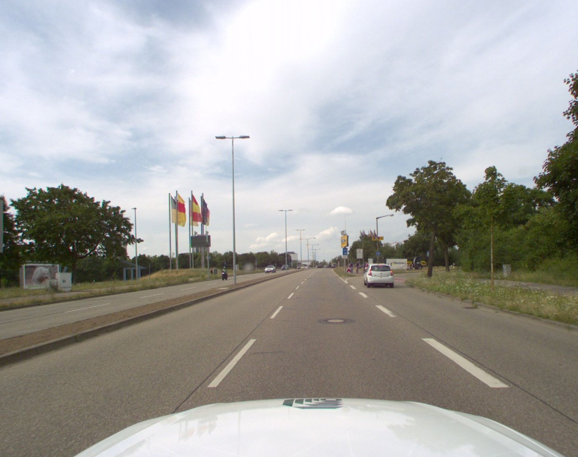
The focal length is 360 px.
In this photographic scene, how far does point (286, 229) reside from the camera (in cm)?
5979

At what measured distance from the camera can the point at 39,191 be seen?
47286mm

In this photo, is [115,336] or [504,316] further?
[504,316]

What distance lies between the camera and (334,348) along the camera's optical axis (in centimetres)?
625

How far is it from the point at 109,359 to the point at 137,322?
419cm

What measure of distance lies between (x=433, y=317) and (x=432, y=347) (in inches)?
153

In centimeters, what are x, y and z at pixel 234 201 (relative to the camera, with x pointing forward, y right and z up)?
(2553, -369, 173)

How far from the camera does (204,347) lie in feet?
22.0

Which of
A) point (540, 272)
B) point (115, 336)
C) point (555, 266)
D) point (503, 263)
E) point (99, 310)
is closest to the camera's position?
point (115, 336)

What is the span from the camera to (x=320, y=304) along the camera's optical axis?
13478 millimetres

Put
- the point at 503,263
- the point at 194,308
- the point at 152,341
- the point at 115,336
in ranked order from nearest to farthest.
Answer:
the point at 152,341 < the point at 115,336 < the point at 194,308 < the point at 503,263

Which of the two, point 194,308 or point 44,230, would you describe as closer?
point 194,308

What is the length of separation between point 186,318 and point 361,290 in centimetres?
1233

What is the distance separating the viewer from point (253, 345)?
6.72m

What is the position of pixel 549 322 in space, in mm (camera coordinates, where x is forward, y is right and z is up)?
(8218, 6309, -2230)

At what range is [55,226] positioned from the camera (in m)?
42.6

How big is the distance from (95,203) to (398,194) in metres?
40.1

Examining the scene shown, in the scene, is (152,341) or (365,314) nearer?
(152,341)

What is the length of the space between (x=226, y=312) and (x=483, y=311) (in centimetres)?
812

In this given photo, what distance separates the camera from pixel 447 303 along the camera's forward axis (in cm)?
1337

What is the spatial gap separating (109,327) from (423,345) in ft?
23.3

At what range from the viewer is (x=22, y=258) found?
4749cm

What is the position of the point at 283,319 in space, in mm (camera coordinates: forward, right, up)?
(10078, -124, -2562)
